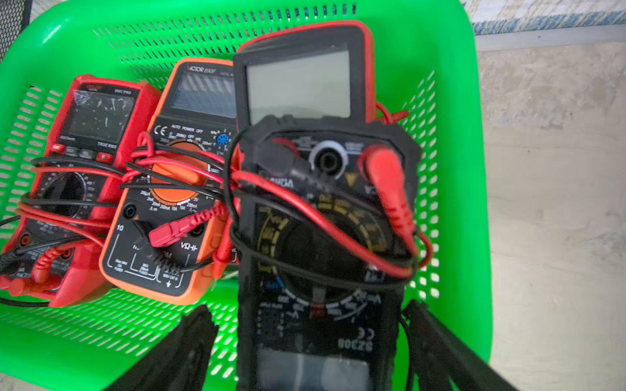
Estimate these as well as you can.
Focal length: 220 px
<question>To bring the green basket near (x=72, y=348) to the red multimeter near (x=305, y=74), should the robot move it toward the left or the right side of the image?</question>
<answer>Right.</answer>
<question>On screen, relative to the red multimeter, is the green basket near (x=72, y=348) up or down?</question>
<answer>Down.</answer>
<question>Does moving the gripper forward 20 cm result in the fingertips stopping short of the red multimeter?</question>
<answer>No.</answer>
